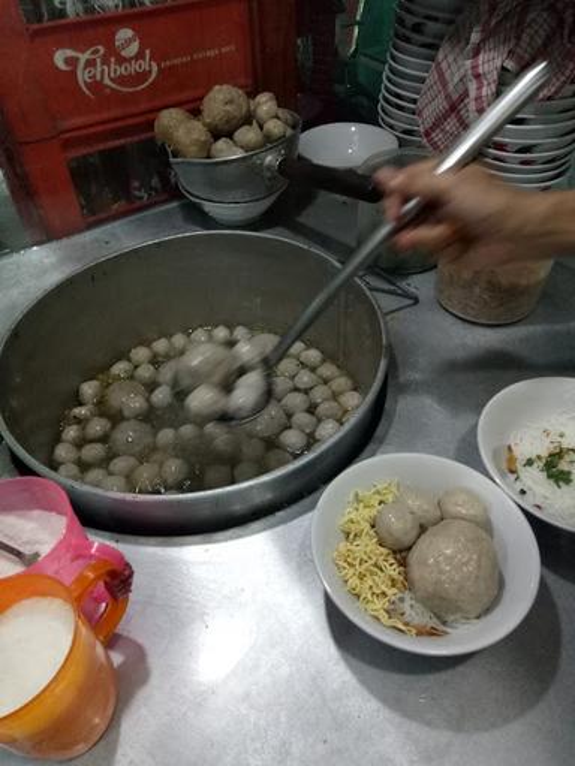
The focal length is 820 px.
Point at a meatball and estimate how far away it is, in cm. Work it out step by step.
Position in the image: (454, 570)
Edges: (448, 519), (460, 618)
Apparent span = √((460 - 448)² + (618 - 519)²) = 100 px
Actual span ≈ 7.0 cm
Depth = focal length × actual span / apparent span = 820 × 7.0 / 100 = 57.4 cm
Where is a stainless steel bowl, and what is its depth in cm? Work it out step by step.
Position in the image: (238, 172)
Edges: (181, 184), (295, 156)
Apparent span = √((295 - 181)² + (184 - 156)²) = 117 px
Actual span ≈ 13.3 cm
Depth = focal length × actual span / apparent span = 820 × 13.3 / 117 = 93.2 cm
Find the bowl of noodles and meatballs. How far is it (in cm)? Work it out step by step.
Position in the image: (426, 552)
Edges: (321, 501), (530, 606)
Apparent span = √((530 - 321)² + (606 - 501)²) = 234 px
Actual span ≈ 17.1 cm
Depth = focal length × actual span / apparent span = 820 × 17.1 / 234 = 59.9 cm
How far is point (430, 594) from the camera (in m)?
0.579
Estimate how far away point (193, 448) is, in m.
0.842
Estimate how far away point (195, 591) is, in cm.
64.3
